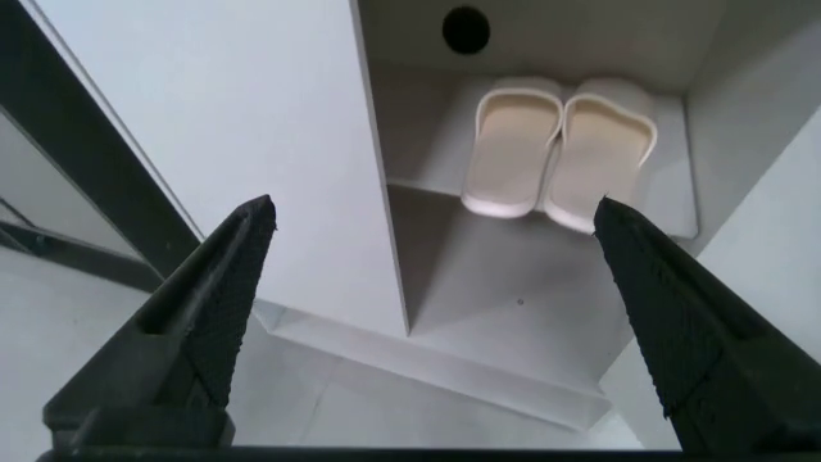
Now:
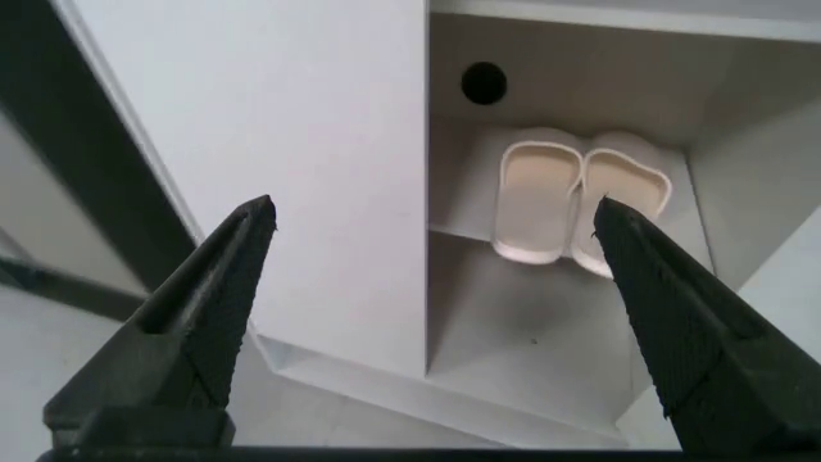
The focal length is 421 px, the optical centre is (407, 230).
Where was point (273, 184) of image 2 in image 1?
[225, 137]
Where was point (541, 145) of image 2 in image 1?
[520, 93]
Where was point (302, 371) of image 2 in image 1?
[295, 331]
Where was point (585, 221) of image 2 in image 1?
[563, 173]
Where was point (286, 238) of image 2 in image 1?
[249, 194]
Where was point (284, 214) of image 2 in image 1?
[241, 169]
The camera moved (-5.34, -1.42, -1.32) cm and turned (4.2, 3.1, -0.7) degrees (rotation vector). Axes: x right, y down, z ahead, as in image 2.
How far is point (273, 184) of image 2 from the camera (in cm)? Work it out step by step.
In image 1: (225, 137)
Lens distortion: small
Corrected for the turn = (225, 137) rotated by (-4.2, -3.1, 0.7) degrees = (201, 165)
Parallax in x = 201 − 273 = -72 px
Pixels from centre = 201 − 407 = -206 px
Depth = (focal length × move right − pixels from centre × move ahead) ÷ parallax = (421 × (-5.34) − (-206) × (-1.32)) ÷ (-72) = (-2248.14 − 271.92) ÷ (-72) = -2520.06 ÷ (-72) = 35.0 cm
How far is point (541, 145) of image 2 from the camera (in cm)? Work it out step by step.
In image 1: (520, 93)
Lens distortion: small
Corrected for the turn = (520, 93) rotated by (-4.2, -3.1, 0.7) degrees = (495, 129)
Parallax in x = 495 − 541 = -46 px
Pixels from centre = 495 − 407 = 88 px
Depth = (focal length × move right − pixels from centre × move ahead) ÷ parallax = (421 × (-5.34) − 88 × (-1.32)) ÷ (-46) = (-2248.14 − (-116.16)) ÷ (-46) = -2131.98 ÷ (-46) = 46.3 cm
